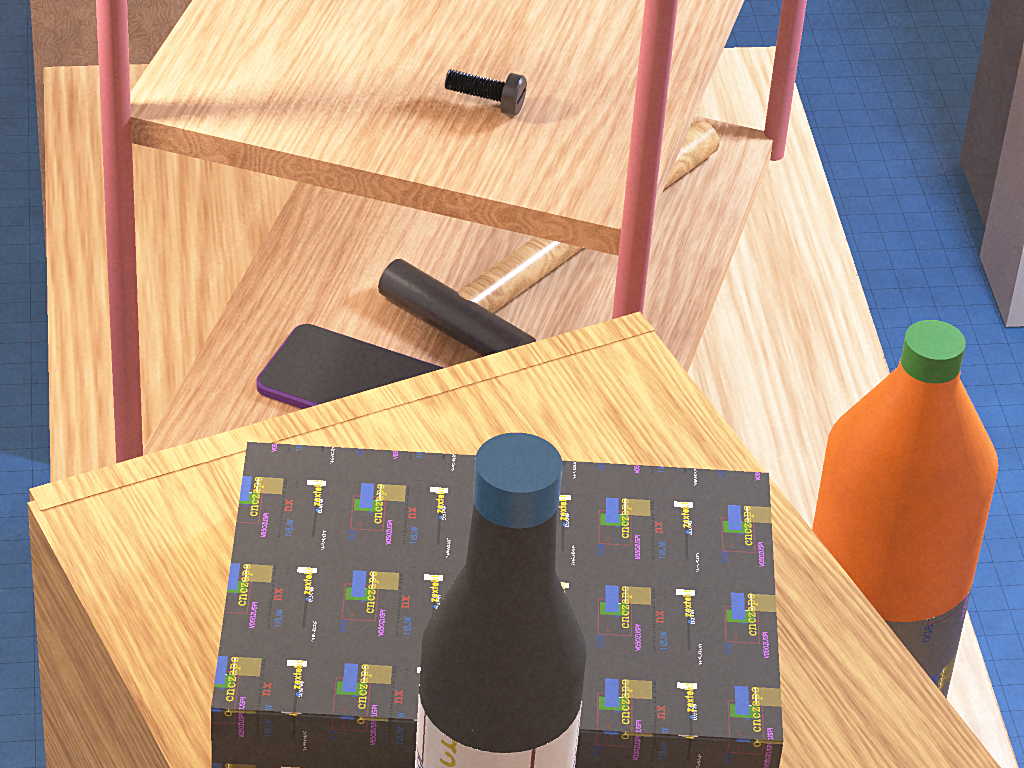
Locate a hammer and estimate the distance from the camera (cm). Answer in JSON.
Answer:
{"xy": [505, 276], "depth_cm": 192.3}

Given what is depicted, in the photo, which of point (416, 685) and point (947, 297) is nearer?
point (416, 685)

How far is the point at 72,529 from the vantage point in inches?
51.82

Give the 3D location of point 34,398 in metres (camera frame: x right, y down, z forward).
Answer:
(-0.439, 0.013, 2.760)

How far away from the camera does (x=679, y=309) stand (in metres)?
1.95

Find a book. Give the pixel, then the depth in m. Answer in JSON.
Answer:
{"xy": [398, 546], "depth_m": 1.270}

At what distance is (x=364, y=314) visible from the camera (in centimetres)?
192.5

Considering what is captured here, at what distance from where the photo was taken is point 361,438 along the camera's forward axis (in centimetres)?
137.0

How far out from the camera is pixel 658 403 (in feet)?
4.59

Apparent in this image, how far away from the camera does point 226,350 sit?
1892 mm

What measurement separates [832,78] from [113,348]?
1607 mm

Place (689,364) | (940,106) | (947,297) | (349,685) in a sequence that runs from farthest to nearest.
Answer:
(940,106) > (947,297) > (689,364) > (349,685)

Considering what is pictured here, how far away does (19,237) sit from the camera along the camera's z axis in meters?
2.93

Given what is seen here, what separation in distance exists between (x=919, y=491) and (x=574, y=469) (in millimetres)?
261

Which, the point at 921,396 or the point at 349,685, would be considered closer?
the point at 349,685

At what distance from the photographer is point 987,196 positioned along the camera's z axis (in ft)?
9.87

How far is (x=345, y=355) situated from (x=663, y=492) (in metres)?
0.61

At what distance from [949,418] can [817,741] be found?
294 millimetres

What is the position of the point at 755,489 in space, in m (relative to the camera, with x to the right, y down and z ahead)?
(0.106, 0.046, 1.308)
